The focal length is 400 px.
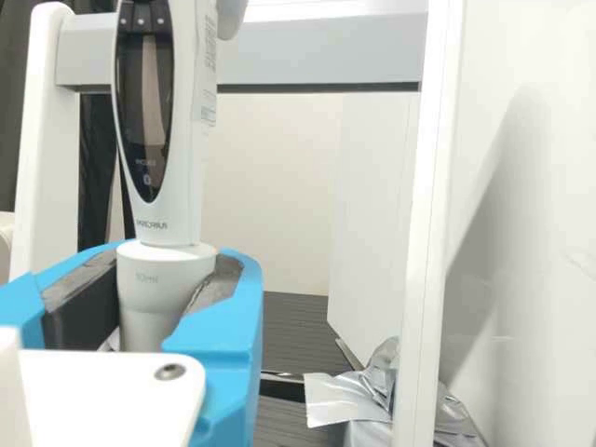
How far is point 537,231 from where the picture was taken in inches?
10.00

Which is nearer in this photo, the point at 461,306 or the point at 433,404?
the point at 433,404

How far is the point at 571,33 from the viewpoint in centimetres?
22.8

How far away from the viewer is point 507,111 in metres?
0.272

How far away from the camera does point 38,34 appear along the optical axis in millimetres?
285

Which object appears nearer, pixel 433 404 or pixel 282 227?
pixel 433 404

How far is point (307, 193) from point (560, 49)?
31.87 inches

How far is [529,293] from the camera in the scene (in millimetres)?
262

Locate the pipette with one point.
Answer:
[192, 140]

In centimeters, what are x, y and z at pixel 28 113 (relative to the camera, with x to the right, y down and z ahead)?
(-18.8, -7.6, 28.3)

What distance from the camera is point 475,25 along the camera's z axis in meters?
0.295

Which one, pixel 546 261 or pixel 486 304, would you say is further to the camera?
pixel 486 304

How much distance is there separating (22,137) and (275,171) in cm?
77.6

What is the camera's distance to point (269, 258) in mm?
1092

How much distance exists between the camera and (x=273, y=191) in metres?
1.050

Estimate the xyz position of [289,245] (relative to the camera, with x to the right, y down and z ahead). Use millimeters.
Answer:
(-34, 59, 1073)

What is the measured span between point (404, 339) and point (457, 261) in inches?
4.85

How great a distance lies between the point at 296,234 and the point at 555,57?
2.787ft
